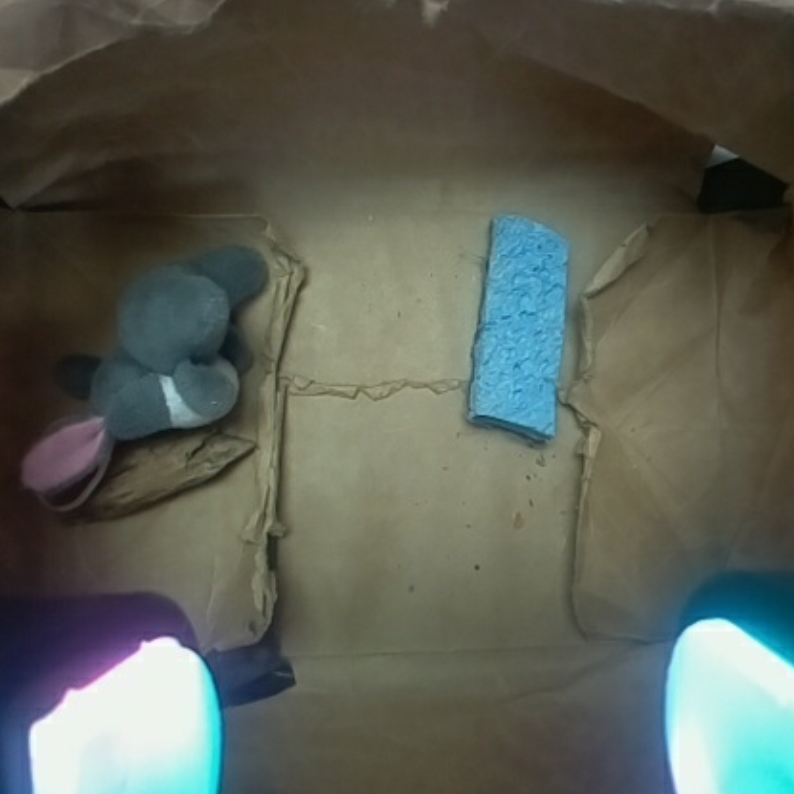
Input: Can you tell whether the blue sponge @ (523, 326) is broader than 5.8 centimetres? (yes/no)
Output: No
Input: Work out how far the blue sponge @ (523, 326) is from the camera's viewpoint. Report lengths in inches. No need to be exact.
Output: That's 7 inches.
